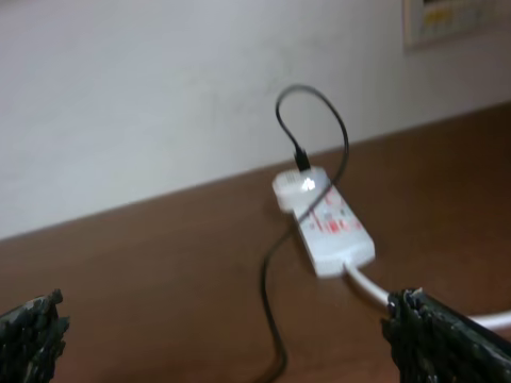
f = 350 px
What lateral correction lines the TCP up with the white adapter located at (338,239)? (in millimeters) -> Looks like 115 millimeters right.
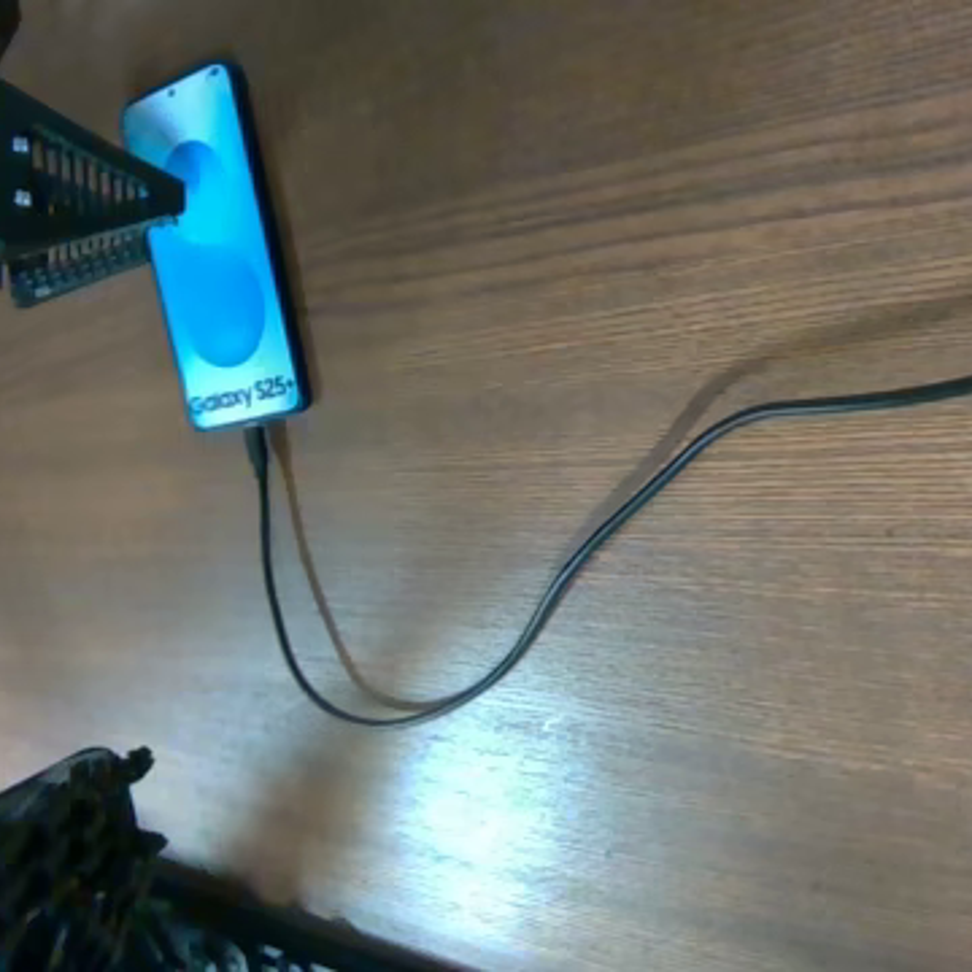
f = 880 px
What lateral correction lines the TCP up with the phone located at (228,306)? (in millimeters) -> Looks like 159 millimeters left.
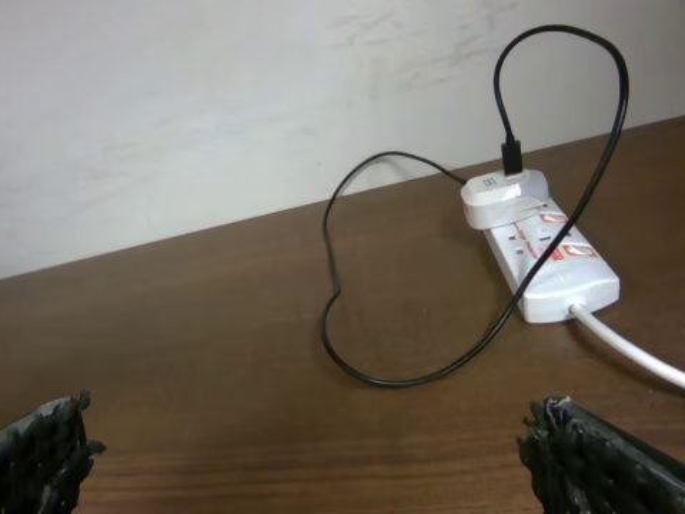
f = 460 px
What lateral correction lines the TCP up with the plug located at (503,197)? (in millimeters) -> Looks like 159 millimeters right.
